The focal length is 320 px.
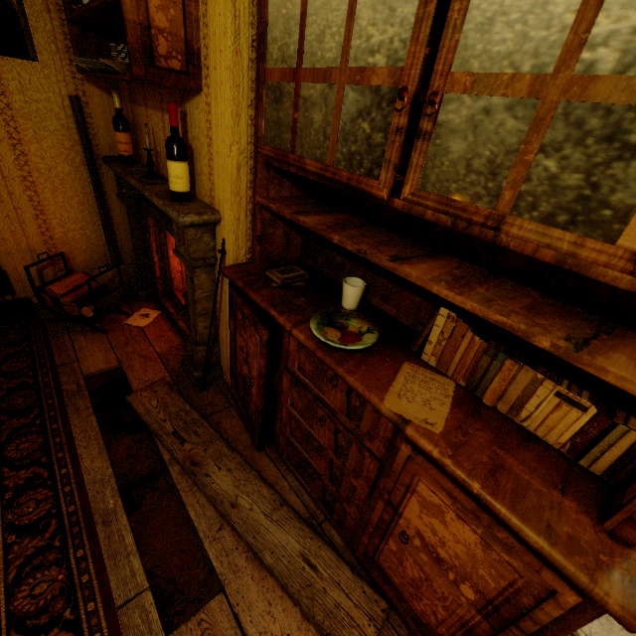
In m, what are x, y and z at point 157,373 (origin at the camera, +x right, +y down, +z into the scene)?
(-1.18, 0.41, 2.34)

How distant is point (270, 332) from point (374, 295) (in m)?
0.82

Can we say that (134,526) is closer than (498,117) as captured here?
No

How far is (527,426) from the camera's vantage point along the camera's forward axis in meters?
1.06

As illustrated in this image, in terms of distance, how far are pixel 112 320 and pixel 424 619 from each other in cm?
294

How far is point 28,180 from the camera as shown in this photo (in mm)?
2447

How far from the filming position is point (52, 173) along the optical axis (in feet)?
8.25

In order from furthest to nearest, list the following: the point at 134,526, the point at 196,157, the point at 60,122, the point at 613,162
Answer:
the point at 60,122 > the point at 196,157 > the point at 134,526 > the point at 613,162

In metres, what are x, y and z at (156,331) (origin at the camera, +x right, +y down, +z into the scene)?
(-1.39, 0.12, 2.74)

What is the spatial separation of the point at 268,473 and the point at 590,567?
1445 millimetres

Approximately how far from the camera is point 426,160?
908 mm

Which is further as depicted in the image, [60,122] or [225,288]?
[60,122]

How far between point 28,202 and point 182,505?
8.55 ft

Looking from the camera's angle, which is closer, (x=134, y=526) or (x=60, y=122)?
(x=134, y=526)

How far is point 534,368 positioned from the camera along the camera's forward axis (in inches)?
39.7

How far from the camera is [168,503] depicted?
5.35ft

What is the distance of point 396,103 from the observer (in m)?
0.86

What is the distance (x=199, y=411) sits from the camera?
2.10 meters

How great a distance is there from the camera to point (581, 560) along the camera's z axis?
2.43 ft

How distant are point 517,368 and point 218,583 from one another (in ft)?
4.96

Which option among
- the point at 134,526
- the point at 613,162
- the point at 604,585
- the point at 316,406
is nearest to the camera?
the point at 613,162

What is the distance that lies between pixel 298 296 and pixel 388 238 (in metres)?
0.54

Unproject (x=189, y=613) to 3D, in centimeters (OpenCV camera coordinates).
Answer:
(-52, 120, 129)
